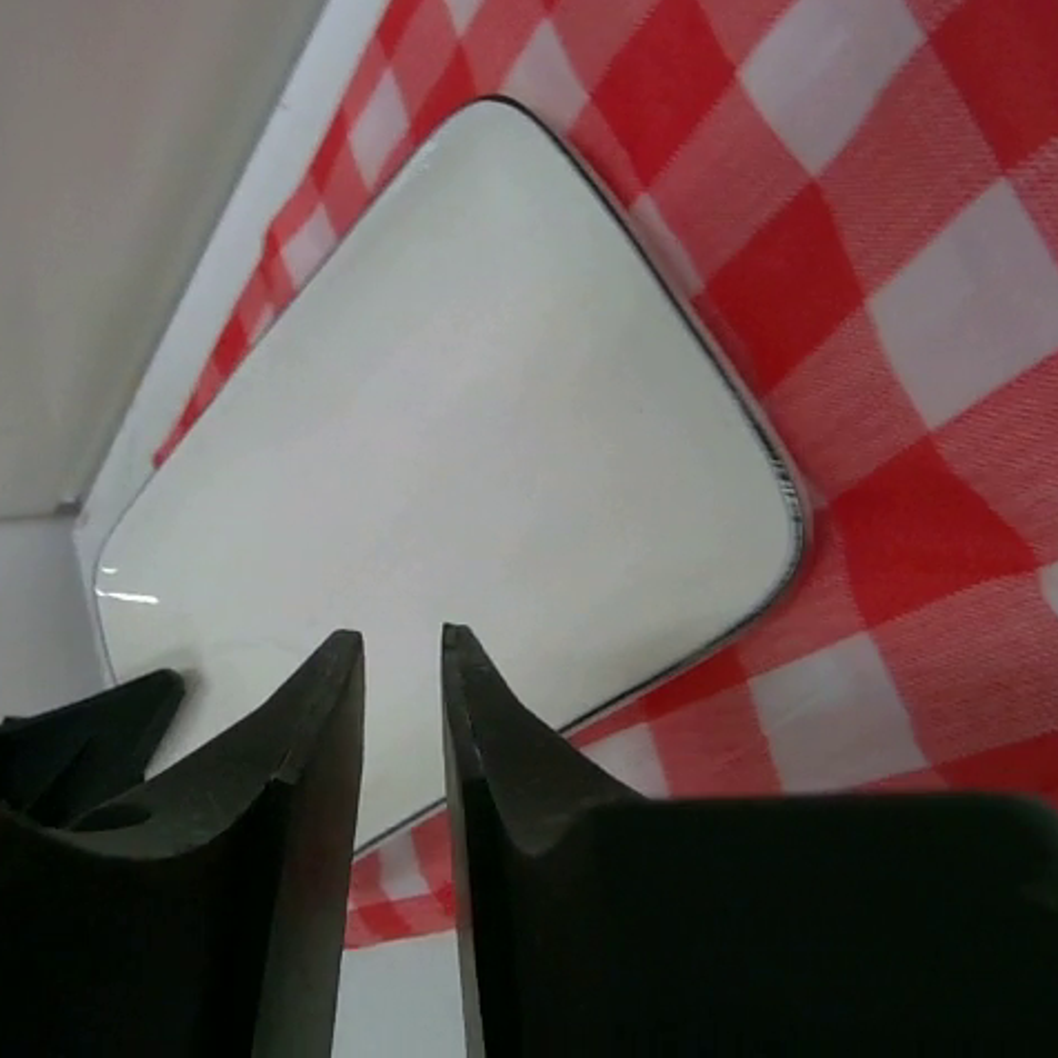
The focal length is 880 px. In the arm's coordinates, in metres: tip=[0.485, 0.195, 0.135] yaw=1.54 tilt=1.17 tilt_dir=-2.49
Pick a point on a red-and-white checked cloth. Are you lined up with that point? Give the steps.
Red-and-white checked cloth: at (881, 181)
Where the gripper would land if lowered vertically: (718, 599)
Error right in the image ≈ 0.040 m
Error up in the image ≈ 0.078 m
Image right, in the arm's axes = (cos(yaw), sin(yaw)) = (cos(1.54), sin(1.54)) = (0.031, 1.000)
Image up, in the arm's axes = (-sin(yaw), cos(yaw)) = (-1.000, 0.031)
Move = error right × image right + error up × image up = 0.040 × (0.031, 1.000) + 0.078 × (-1.000, 0.031) = (-0.077, 0.042) m
New position = tip + move = (0.485, 0.195) + (-0.077, 0.042) = (0.408, 0.237) m
Length of the move = √((-0.077)² + 0.042²) = 0.088 m
Lined up (within 0.02 m)? 0.088 ≥ 0.02, so no
